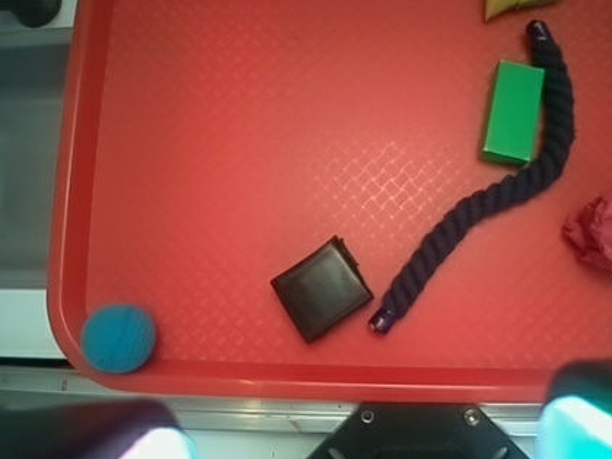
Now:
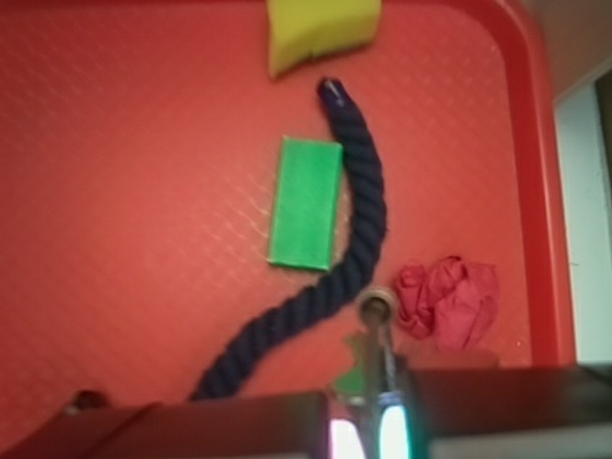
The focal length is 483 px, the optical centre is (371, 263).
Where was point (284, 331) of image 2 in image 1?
[494, 205]
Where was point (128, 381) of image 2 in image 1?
[365, 238]
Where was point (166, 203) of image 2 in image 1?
[401, 107]
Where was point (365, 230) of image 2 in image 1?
[559, 134]
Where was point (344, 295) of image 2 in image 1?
[541, 181]
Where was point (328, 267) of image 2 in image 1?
[529, 160]
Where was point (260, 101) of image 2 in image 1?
[475, 37]
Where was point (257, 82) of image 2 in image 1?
[473, 23]
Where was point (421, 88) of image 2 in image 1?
[600, 35]
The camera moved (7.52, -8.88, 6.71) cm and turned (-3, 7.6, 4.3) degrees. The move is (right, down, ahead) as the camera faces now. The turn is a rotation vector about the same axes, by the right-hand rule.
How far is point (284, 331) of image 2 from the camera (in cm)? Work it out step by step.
Match in image 1: (494, 205)
Lens distortion: small
Without the rotation = (494, 205) rotated by (3, -7.6, -4.3) degrees = (423, 174)
Disparity in y = 174 - 331 = -157 px
Pixels from centre = 174 - 263 = -89 px
Depth = (focal length × move down - pixels from centre × move ahead) / disparity = (483 × (-8.88) - (-89) × 6.71) / (-157) = (-4289.04 - (-597.19)) / (-157) = -3691.85 / (-157) = 23.5 cm
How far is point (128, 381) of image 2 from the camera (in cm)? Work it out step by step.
Match in image 1: (365, 238)
Lens distortion: small
Without the rotation = (365, 238) rotated by (3, -7.6, -4.3) degrees = (297, 215)
Disparity in x = 297 - 128 = 169 px
Pixels from centre = 297 - 371 = -74 px
Depth = (focal length × move right - pixels from centre × move ahead) / disparity = (483 × 7.52 - (-74) × 6.71) / 169 = (3632.16 - (-496.54)) / 169 = 4128.7 / 169 = 24.4 cm
